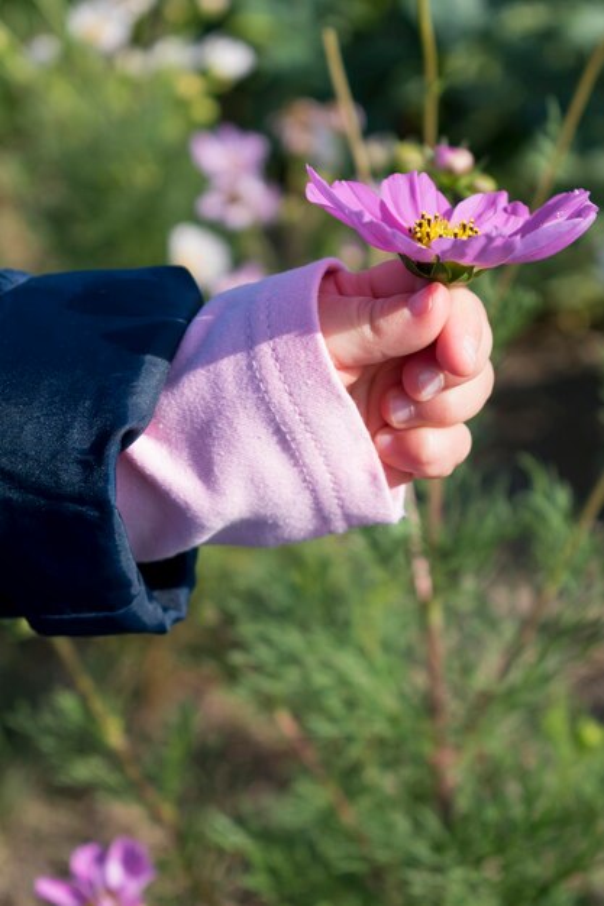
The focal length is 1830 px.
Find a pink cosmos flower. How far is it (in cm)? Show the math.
Position in the image: (451, 225)
Edge pixels: (306, 196), (578, 236)
Span in pixels = √((578 - 306)² + (236 - 196)²) = 275 px
True span ≈ 7.0 cm
Depth = focal length × true span / span in pixels = 1830 × 7.0 / 275 = 46.6 cm
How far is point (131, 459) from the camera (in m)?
0.550
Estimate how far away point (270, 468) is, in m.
0.538
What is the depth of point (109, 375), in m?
0.536
